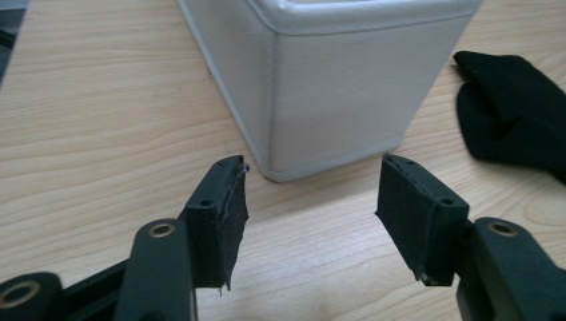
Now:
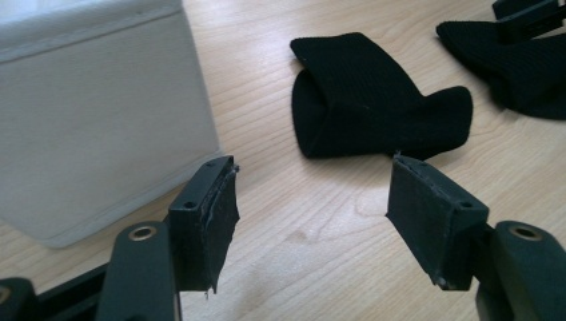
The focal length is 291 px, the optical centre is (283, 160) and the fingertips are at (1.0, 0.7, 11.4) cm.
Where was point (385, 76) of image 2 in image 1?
[552, 102]
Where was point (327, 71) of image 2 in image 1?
[498, 86]
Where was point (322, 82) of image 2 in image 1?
[493, 95]
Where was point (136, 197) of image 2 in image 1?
[340, 156]
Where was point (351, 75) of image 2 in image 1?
[521, 94]
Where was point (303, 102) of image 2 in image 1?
[469, 109]
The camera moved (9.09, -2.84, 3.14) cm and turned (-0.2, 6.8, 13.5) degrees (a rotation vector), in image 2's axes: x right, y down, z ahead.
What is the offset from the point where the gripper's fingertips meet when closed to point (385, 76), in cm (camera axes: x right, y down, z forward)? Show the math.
Same point in image 1: (552, 102)
Lens distortion: small
Without the rotation = (552, 102) rotated by (0.2, -6.8, -13.5) degrees = (476, 54)
Disparity in x = 476 - 385 = 91 px
Pixels from centre = 476 - 283 = 193 px
Depth = (focal length · move right - pixels from centre · move ahead) / disparity = (291 · 9.09 - 193 · 3.14) / 91 = (2645.19 - 606.02) / 91 = 2039.17 / 91 = 22.4 cm
Right of the camera = (x - centre x) · depth / focal length = (385 - 283) · 22.4 / 291 = 7.9 cm
Down from the camera = (y - centre y) · depth / focal length = (76 - 160) · 22.4 / 291 = -6.5 cm
From the fingertips = (right, down, depth) - fingertips = (7.9, -6.5, 22.4) - (1.0, 0.7, 11.4) = (6.9, -7.2, 11.0) cm
Between the fingers? no
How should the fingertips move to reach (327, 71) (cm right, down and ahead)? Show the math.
Same point in image 1: (498, 86)
Lens distortion: small
Without the rotation = (498, 86) rotated by (0.2, -6.8, -13.5) degrees = (428, 49)
Disparity in x = 428 - 327 = 101 px
Pixels from centre = 428 - 283 = 145 px
Depth = (focal length · move right - pixels from centre · move ahead) / disparity = (291 · 9.09 - 145 · 3.14) / 101 = (2645.19 - 455.3) / 101 = 2189.89 / 101 = 21.7 cm
Right of the camera = (x - centre x) · depth / focal length = (327 - 283) · 21.7 / 291 = 3.3 cm
Down from the camera = (y - centre y) · depth / focal length = (71 - 160) · 21.7 / 291 = -6.6 cm
From the fingertips = (right, down, depth) - fingertips = (3.3, -6.6, 21.7) - (1.0, 0.7, 11.4) = (2.3, -7.3, 10.3) cm
Between the fingers? no
